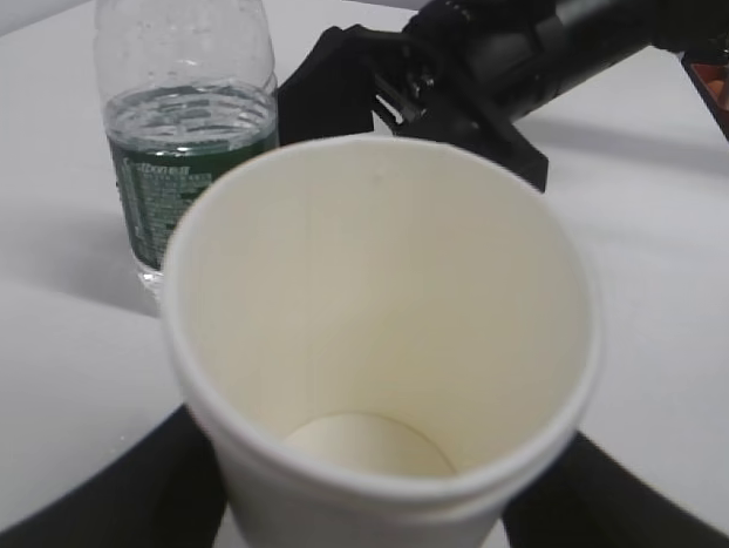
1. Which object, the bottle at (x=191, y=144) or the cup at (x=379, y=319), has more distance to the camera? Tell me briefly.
Probably the bottle.
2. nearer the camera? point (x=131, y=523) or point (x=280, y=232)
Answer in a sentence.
Point (x=131, y=523) is the nearer one.
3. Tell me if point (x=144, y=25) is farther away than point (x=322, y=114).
No
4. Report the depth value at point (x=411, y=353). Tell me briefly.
Looks like 138 mm.
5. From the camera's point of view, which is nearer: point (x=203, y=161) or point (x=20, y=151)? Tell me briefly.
Point (x=203, y=161), by the look of it.
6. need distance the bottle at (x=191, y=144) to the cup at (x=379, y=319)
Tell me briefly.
97 mm or so.
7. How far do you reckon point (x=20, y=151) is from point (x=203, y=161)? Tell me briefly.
About 213 mm.
